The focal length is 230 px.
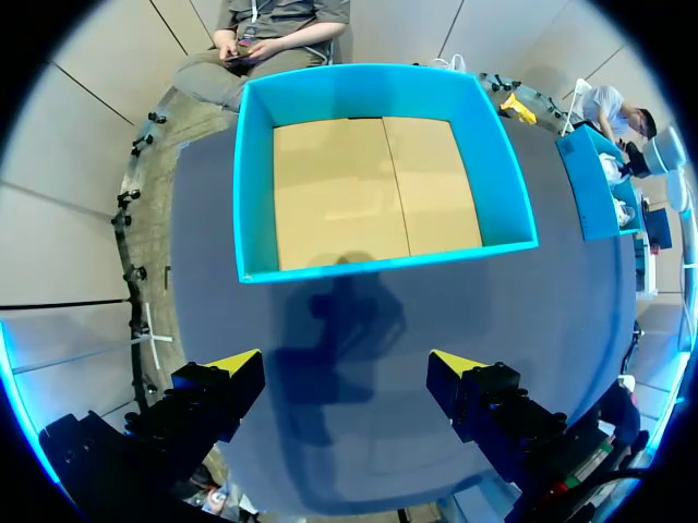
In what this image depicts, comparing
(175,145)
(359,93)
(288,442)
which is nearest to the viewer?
(359,93)

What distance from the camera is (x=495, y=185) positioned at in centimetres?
29.4

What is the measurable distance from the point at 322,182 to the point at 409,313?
26.0cm

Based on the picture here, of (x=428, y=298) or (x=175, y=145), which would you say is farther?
(x=175, y=145)

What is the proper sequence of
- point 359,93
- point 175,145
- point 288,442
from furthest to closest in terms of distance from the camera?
1. point 175,145
2. point 288,442
3. point 359,93

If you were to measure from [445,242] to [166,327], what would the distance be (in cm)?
152.0

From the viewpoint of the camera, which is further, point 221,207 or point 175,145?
point 175,145

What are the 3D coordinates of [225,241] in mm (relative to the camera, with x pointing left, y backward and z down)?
(214, -365, -45)

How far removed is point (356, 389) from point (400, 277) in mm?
206

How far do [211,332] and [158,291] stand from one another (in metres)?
1.171

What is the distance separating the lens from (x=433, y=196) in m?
0.369

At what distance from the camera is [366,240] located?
36.5 centimetres

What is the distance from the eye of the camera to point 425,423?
1.154ft

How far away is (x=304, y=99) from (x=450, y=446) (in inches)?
28.77

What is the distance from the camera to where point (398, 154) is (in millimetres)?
371

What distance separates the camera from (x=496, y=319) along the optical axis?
363mm

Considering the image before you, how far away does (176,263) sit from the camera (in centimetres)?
36.2

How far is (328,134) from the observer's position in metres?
0.370

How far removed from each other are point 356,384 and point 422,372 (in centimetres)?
11.8

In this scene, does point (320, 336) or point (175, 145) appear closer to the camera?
point (320, 336)

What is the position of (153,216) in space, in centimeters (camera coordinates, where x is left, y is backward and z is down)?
(128.3, -109.9, -33.5)

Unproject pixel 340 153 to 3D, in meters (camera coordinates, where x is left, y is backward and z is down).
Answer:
(0.011, -0.369, -0.199)

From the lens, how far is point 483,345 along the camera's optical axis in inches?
14.19
